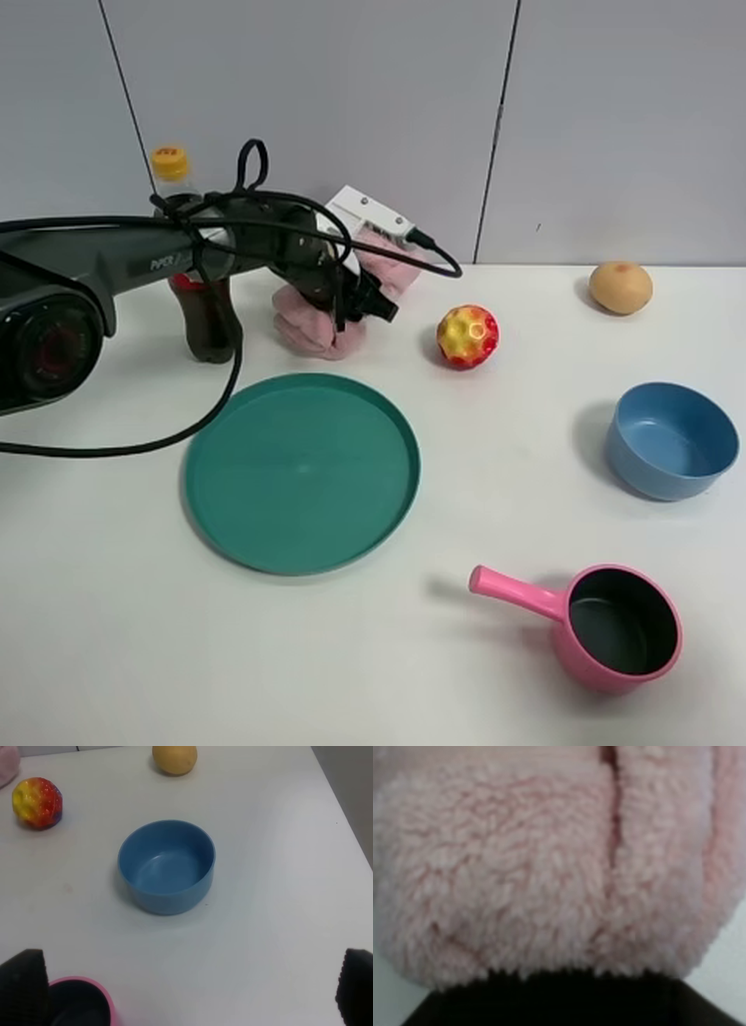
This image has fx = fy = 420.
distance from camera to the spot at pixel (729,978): 0.131 metres.
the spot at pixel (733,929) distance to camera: 0.134 metres.
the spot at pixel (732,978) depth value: 0.131 metres.
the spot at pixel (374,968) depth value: 0.138 metres.
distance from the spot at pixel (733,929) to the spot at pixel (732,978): 0.015 metres.
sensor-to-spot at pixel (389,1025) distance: 0.133 metres.
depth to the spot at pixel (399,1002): 0.134 metres.
